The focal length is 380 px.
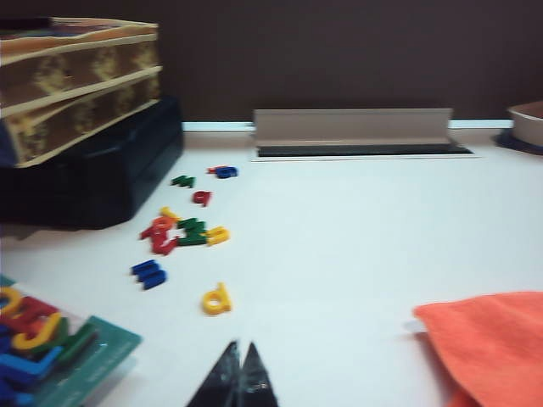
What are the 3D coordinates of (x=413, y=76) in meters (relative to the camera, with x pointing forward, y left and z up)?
(0.714, -0.249, 0.236)

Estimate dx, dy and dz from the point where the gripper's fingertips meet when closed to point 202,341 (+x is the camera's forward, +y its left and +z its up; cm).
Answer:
(19.9, 4.9, -6.6)

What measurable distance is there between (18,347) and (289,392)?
0.566 feet

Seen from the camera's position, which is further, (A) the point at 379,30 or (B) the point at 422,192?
(A) the point at 379,30

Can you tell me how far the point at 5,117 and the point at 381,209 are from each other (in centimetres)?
40.2

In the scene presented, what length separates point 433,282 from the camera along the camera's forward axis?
14.16 inches

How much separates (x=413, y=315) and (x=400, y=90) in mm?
533

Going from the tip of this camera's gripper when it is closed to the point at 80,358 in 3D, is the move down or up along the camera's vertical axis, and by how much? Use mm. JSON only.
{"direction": "down", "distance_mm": 59}

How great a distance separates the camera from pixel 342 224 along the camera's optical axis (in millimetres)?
449

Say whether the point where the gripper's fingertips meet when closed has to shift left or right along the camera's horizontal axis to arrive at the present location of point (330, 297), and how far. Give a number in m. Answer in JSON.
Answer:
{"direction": "right", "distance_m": 0.055}

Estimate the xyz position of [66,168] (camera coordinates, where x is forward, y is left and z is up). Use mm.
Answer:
(387, 212, 36)

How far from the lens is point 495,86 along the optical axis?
73.8 centimetres

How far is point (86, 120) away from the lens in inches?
16.80

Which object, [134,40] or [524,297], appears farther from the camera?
[134,40]

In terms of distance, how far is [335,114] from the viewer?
700 mm

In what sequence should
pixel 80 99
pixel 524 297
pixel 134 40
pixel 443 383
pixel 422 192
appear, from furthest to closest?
pixel 422 192 > pixel 134 40 > pixel 80 99 > pixel 524 297 > pixel 443 383

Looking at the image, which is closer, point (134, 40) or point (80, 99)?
point (80, 99)

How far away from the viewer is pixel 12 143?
34.3cm

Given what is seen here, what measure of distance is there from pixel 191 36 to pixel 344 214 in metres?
0.41

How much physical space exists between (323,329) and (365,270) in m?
0.09

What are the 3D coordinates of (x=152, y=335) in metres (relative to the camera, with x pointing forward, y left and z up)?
(0.298, 0.097, -0.101)

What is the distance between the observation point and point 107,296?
1.096 ft

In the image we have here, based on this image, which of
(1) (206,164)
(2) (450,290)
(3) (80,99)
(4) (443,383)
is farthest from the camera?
(1) (206,164)

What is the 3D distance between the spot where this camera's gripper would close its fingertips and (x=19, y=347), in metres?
0.21

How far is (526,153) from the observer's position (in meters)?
0.67

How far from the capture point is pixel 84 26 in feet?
1.46

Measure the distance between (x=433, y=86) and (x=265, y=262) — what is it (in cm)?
53.7
